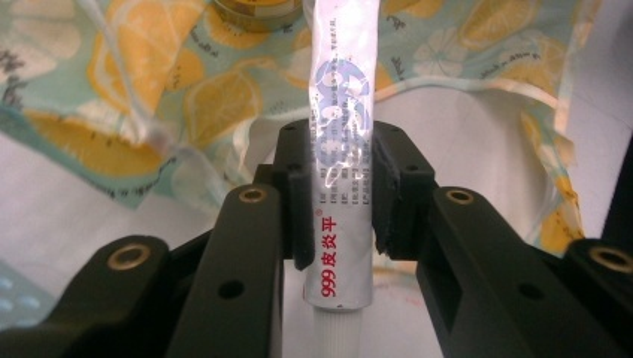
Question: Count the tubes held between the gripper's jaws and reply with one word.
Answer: One

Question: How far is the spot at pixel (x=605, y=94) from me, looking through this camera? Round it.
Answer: That's 24 cm.

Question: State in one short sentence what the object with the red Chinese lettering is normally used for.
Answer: It is normally used to hold and dispense ointment for treating skin inflammation.

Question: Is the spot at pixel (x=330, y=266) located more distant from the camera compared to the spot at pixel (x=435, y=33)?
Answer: no

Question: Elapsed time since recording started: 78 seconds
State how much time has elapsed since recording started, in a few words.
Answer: 78 seconds

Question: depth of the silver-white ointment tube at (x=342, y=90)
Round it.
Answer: That's 9 cm.

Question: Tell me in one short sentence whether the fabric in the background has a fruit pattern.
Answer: Yes, the fabric is printed with yellow citrus fruit.

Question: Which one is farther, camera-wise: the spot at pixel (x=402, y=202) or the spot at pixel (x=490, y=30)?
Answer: My answer is the spot at pixel (x=490, y=30).

